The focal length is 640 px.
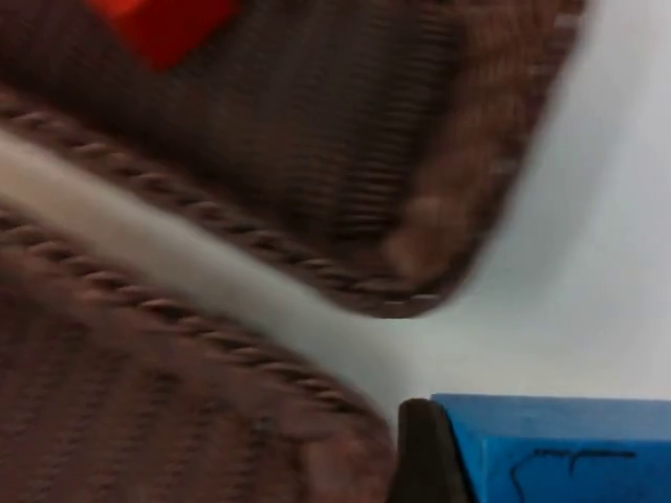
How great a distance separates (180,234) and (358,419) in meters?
0.133

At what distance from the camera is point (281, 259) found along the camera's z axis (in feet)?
0.759

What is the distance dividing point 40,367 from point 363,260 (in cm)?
14.7

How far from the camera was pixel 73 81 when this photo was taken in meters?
0.298

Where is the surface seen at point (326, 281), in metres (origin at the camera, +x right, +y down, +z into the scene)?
(-0.003, 0.004, 0.230)

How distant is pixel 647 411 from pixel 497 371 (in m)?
0.182

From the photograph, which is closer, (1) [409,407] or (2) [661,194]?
(1) [409,407]

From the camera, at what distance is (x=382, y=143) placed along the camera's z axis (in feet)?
0.962

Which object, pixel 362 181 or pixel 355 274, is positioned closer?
pixel 355 274

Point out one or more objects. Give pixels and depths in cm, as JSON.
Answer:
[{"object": "red cube", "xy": [164, 20], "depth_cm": 27.6}, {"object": "blue cube", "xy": [557, 451], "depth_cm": 8.2}]

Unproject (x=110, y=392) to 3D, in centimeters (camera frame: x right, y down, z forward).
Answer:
(-9.6, 5.3, 27.6)

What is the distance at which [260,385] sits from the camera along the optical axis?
23.2 centimetres

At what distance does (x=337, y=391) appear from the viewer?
8.87 inches

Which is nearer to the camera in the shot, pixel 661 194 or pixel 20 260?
pixel 20 260

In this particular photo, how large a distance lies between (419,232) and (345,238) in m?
0.037

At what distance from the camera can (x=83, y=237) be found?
0.985ft

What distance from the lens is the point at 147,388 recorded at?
27.6cm

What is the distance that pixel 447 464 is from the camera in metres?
0.090
